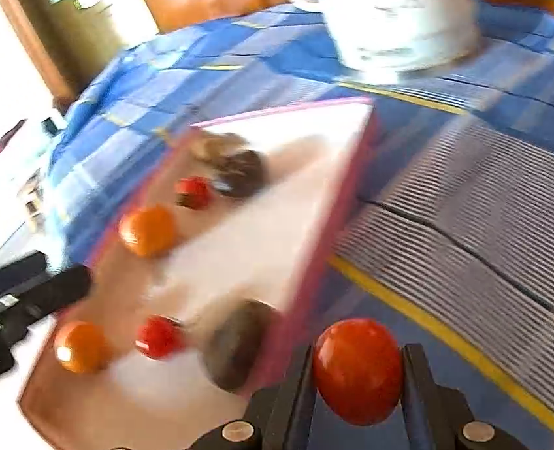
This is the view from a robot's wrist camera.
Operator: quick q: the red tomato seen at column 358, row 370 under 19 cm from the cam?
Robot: yes
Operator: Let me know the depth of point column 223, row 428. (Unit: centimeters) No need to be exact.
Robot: 8 cm
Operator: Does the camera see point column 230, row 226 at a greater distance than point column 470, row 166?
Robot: yes
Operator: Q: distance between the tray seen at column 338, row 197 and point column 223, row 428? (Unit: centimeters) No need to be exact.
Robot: 17 cm
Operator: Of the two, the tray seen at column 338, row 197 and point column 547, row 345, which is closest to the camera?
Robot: point column 547, row 345
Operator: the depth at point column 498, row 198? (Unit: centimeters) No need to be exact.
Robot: 21 cm
